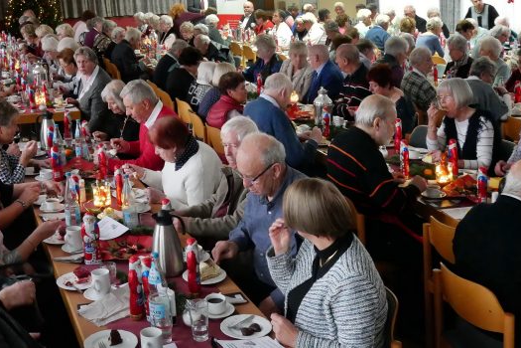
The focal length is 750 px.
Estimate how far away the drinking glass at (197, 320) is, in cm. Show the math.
Opposite edges: (195, 298), (200, 342)
Actual span ≈ 17.2 cm
Apparent span = sqrt((200 - 195)^2 + (342 - 298)^2) = 44 px
Depth = focal length * actual span / apparent span = 750 * 17.2 / 44 = 293.2 cm
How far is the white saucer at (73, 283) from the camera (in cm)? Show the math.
Opposite edges: (56, 281), (91, 282)
Actual span ≈ 16.8 cm
Apparent span = sqrt((91 - 56)^2 + (282 - 281)^2) = 35 px
Depth = focal length * actual span / apparent span = 750 * 16.8 / 35 = 360.0 cm
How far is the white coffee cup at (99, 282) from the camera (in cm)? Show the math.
Opposite edges: (99, 267), (99, 297)
Actual span ≈ 13.5 cm
Apparent span = 297 - 267 = 30 px
Depth = focal length * actual span / apparent span = 750 * 13.5 / 30 = 337.5 cm
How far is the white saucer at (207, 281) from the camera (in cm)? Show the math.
Opposite edges: (181, 277), (226, 276)
Actual span ≈ 21.3 cm
Apparent span = sqrt((226 - 181)^2 + (277 - 276)^2) = 45 px
Depth = focal length * actual span / apparent span = 750 * 21.3 / 45 = 355.0 cm
